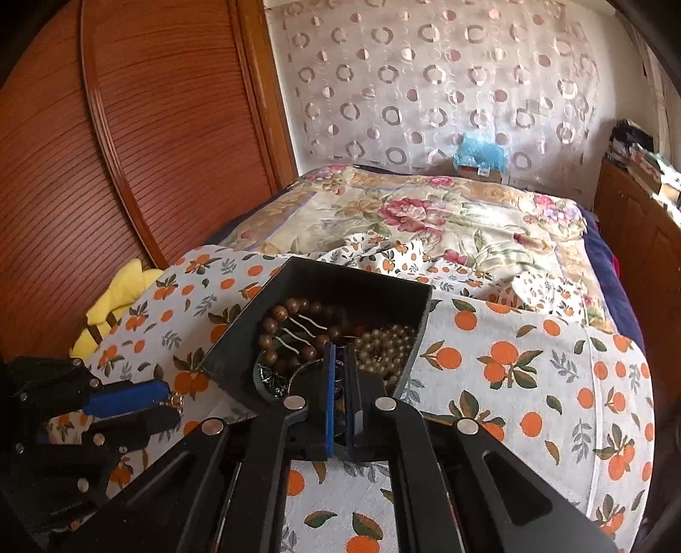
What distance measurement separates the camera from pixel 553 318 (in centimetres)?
19.6

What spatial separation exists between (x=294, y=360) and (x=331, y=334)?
0.117 ft

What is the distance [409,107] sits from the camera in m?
1.466

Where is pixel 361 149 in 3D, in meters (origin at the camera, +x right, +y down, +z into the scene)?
(0.178, -1.075, 1.841)

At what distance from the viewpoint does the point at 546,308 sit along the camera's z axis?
0.502 m

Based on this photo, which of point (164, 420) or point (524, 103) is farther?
point (524, 103)

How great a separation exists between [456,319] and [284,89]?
2.263 m

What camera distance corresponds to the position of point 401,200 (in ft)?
3.371

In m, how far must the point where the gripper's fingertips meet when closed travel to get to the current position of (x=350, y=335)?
0.087

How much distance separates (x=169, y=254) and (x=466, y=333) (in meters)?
0.943

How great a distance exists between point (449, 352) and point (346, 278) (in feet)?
0.352

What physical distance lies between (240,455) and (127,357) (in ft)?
0.989

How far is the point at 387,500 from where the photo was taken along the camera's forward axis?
127 mm

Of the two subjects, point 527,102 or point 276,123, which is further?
point 276,123

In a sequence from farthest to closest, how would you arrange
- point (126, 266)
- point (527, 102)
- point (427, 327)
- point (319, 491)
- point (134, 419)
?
1. point (527, 102)
2. point (126, 266)
3. point (427, 327)
4. point (319, 491)
5. point (134, 419)

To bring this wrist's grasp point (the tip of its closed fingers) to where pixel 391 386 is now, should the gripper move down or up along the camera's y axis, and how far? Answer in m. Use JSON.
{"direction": "down", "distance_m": 0.027}

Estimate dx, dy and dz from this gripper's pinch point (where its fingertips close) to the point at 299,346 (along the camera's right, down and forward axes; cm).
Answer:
(-3.4, 1.2, 8.1)

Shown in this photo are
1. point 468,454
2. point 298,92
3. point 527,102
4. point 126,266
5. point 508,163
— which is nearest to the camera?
point 468,454

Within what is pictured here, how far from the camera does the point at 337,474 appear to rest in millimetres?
146

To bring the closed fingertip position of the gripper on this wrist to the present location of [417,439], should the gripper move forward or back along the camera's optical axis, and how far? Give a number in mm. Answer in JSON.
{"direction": "back", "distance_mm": 67}

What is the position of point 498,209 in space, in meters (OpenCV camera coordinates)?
(0.650, -0.318, 0.893)

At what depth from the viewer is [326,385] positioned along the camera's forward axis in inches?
3.49

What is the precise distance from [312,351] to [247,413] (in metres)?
0.078

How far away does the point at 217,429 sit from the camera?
0.065 meters

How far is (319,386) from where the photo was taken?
8.9 cm

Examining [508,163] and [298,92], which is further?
[298,92]

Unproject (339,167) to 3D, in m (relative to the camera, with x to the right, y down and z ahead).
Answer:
(0.002, -0.623, 1.274)
